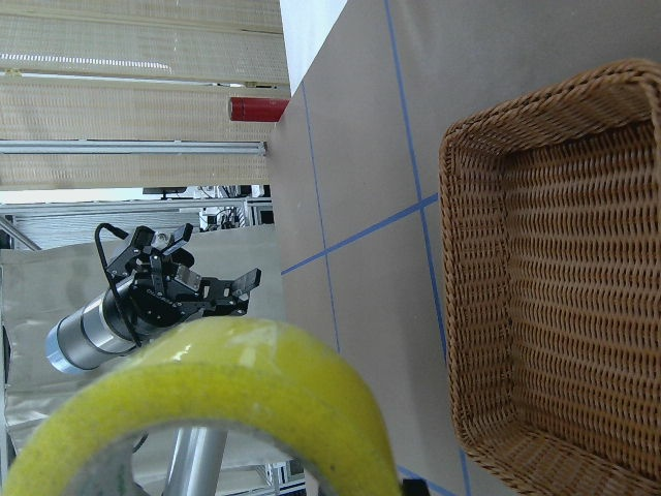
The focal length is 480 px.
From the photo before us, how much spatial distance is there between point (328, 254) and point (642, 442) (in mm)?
715

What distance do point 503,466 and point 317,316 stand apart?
2.359 feet

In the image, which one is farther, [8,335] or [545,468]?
[8,335]

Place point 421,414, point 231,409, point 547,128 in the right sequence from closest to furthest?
point 231,409
point 547,128
point 421,414

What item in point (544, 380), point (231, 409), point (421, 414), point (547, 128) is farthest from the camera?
point (421, 414)

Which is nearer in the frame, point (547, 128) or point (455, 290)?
point (547, 128)

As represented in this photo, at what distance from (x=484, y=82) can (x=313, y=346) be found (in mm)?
487

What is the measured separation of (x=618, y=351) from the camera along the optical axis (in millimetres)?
387

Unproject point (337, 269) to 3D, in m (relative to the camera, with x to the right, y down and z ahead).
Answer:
(0.013, 0.047, 0.989)

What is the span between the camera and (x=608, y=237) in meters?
0.389

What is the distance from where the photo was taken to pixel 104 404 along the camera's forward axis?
9.9 centimetres

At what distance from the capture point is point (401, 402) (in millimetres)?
766

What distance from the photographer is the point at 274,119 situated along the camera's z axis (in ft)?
4.165

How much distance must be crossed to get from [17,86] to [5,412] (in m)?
0.973

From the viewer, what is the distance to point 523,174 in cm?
47.3

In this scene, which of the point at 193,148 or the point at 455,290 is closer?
the point at 455,290

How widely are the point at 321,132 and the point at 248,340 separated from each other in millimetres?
932

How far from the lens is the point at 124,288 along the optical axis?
0.523m

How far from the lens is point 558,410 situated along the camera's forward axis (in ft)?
1.475

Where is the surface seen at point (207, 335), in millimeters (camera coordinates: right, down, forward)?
(-30, 21, 115)

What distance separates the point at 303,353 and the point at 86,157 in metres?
1.656

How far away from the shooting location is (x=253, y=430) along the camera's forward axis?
9.8 cm

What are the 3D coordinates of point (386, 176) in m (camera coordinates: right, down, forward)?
(0.089, -0.111, 0.753)
